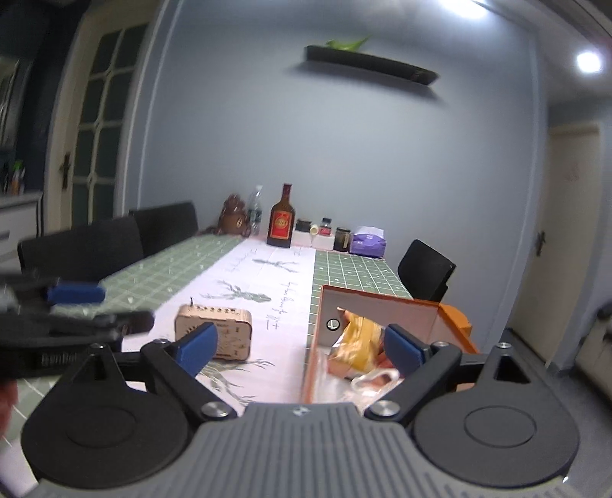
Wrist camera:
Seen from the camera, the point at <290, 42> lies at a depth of 42.5 in.
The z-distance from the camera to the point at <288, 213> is 43.9 in.
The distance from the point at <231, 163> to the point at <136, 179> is 21.4 in.
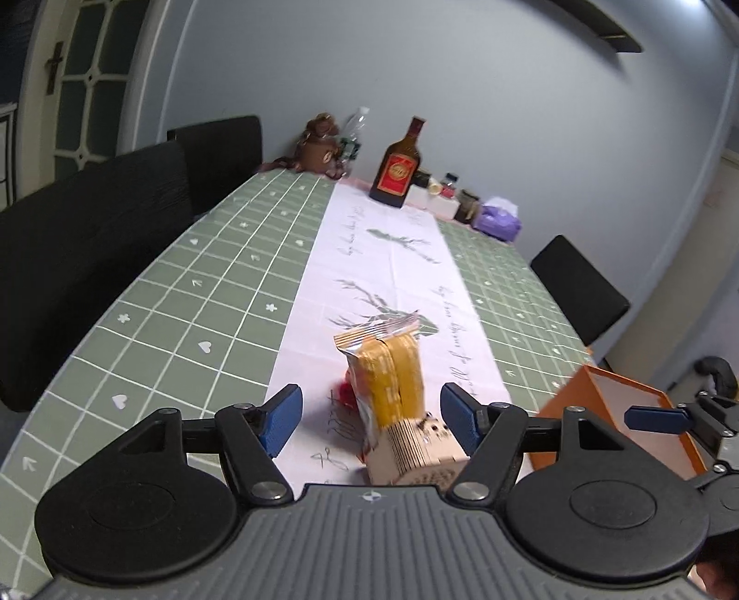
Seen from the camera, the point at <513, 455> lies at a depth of 2.8 in.
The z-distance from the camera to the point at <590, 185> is 39.8 in.
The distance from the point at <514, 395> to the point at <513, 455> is 15.8 in.
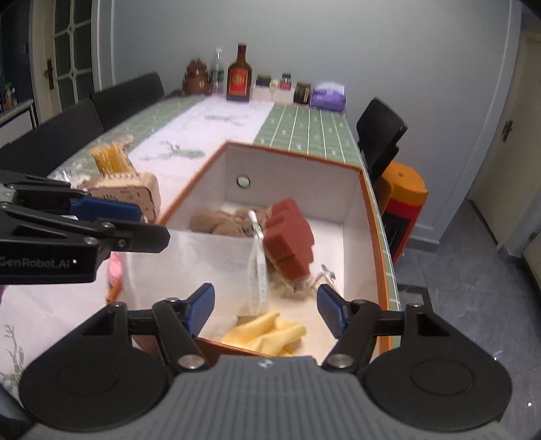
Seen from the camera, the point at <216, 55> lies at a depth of 36.9 in.
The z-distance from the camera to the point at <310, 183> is 15.4 in.
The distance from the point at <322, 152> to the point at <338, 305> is 23.6 in.
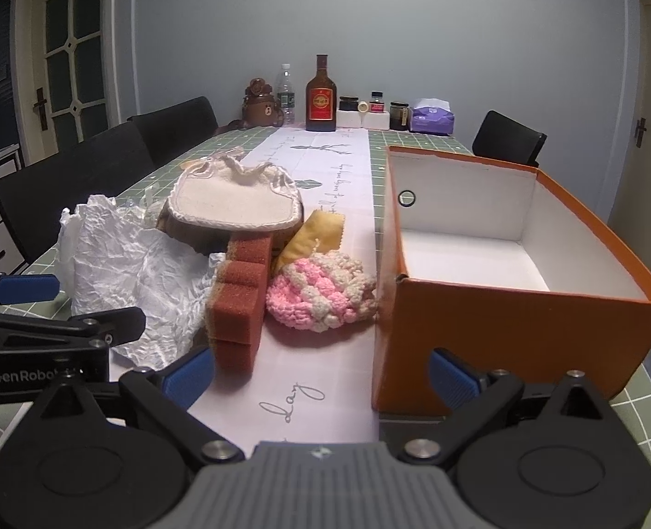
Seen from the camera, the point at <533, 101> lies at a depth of 40.9 in.
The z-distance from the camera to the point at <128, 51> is 41.4 in.
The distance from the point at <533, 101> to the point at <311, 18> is 34.7 in.
